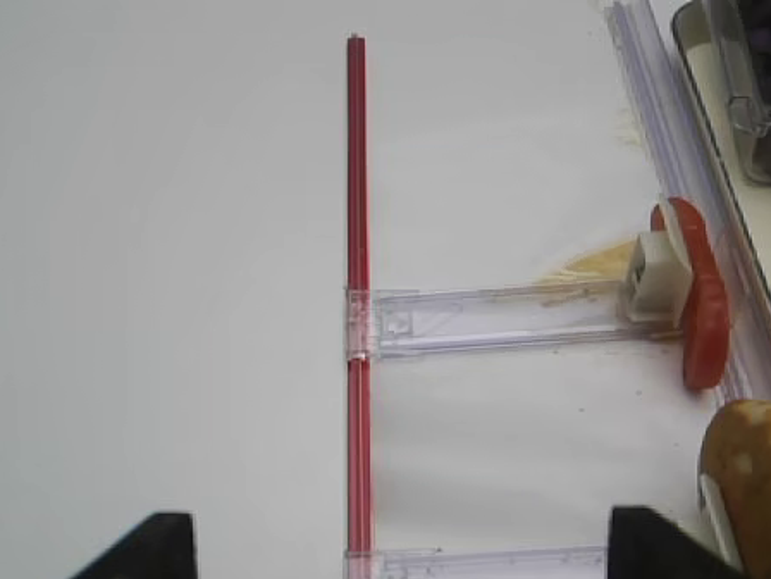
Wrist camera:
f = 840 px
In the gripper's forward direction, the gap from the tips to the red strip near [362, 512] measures 8 inches.
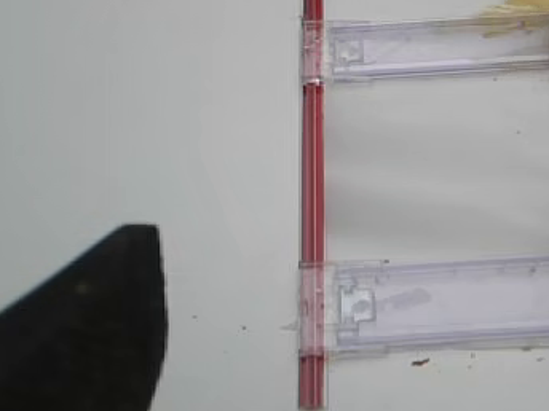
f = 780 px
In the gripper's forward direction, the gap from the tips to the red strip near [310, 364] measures 6 inches.
